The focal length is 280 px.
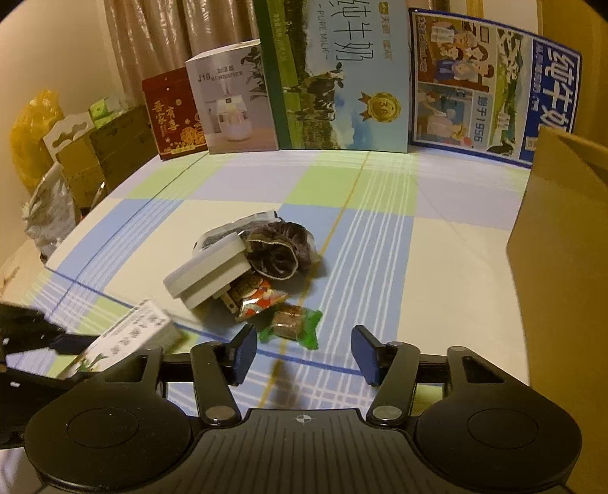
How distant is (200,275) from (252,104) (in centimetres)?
32.4

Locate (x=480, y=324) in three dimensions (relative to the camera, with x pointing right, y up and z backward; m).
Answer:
(0.133, -0.046, -0.180)

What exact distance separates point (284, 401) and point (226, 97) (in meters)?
0.423

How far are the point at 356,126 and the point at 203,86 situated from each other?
251mm

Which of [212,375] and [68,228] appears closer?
[212,375]

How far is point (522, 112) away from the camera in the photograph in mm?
282

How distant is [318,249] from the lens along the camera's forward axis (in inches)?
10.23

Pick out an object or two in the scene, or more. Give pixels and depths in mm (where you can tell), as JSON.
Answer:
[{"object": "humidifier box", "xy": [232, 103], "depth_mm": 386}, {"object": "green-wrapped candy", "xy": [291, 323], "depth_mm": 190}, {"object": "dark scrunchie", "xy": [279, 251], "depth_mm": 204}, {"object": "red snack wrapper", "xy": [260, 300], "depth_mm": 197}, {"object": "grey packet", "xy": [228, 232]}, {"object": "brown paper bag", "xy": [562, 266]}]

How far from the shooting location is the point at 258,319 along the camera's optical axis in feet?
0.691

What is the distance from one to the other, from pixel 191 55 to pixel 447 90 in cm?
136.5

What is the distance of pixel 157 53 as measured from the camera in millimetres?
1114

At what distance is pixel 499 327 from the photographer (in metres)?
0.174

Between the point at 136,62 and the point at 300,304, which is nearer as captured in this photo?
the point at 300,304

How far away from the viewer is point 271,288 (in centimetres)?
20.3

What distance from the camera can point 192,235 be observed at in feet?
0.990

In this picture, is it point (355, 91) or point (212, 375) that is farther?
point (355, 91)

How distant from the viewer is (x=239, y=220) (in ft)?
0.884

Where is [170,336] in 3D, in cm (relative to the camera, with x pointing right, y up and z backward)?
(-10.1, -5.6, -19.6)
